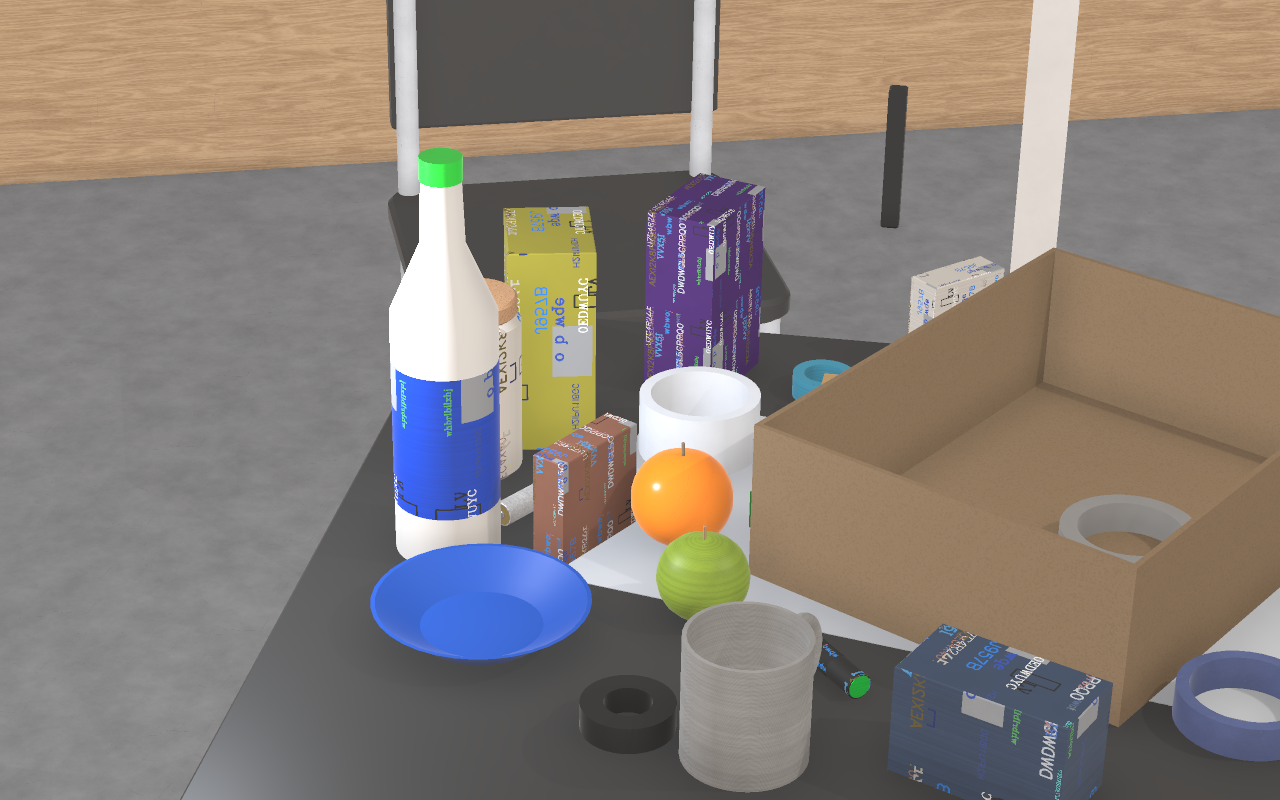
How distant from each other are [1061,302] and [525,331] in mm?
442

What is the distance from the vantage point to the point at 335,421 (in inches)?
148.60

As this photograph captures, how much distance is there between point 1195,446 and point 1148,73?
2.946 m

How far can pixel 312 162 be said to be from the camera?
4.632 meters

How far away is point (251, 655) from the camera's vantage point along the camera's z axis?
10.570ft

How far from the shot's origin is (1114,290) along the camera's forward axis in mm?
2067

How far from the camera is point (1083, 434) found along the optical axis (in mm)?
2062

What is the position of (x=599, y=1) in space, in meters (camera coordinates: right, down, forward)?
(-0.051, -0.498, 3.282)

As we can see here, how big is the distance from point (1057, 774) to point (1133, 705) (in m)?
0.152

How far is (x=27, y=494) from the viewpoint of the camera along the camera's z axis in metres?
3.571

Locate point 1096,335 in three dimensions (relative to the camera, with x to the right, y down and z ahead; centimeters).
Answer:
(36.4, -5.1, 209.3)

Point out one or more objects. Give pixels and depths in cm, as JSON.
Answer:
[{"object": "mug", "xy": [747, 707], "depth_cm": 160.8}]

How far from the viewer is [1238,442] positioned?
6.705ft

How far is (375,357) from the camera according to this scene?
396.1cm

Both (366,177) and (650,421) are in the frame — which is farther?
(366,177)

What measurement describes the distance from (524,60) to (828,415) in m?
1.506

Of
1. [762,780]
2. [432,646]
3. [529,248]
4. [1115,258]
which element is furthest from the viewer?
[1115,258]

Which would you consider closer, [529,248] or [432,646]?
[432,646]
